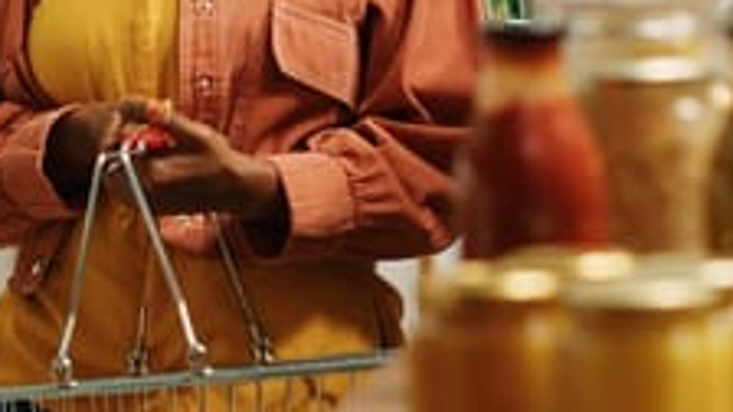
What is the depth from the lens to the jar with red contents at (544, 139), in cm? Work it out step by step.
Opposite edges: (519, 20), (537, 247)
Actual size across the view: about 9.4 cm
Size in the image = sqrt((537 - 519)^2 + (247 - 20)^2) = 228 px
Focal length: about 2810 px
Distance = focal length * actual size / size in the image = 2810 * 9.4 / 228 = 115.9 cm
